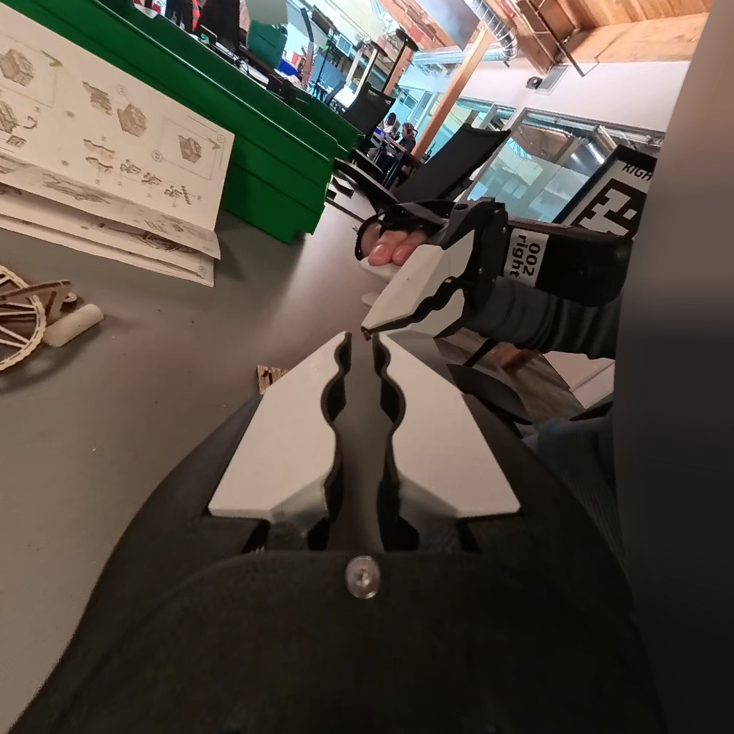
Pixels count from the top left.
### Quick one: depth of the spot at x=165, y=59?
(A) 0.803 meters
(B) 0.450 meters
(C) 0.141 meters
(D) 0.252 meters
D

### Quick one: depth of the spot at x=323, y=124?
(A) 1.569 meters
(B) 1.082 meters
B

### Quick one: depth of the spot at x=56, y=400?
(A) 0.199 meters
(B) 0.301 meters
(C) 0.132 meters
C

